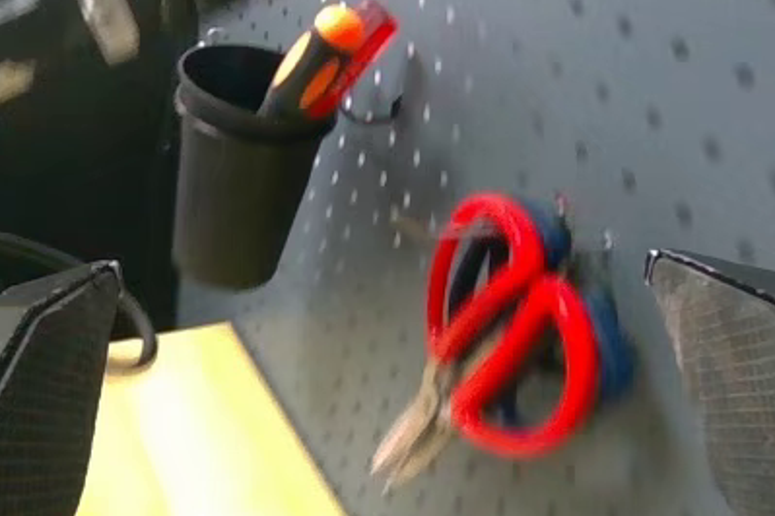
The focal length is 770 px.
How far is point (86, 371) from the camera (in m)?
0.092
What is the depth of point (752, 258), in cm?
23.1
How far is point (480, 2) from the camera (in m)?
0.329
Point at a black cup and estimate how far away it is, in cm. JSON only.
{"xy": [245, 163], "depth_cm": 37.1}
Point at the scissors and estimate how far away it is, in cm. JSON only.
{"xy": [484, 328], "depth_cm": 28.5}
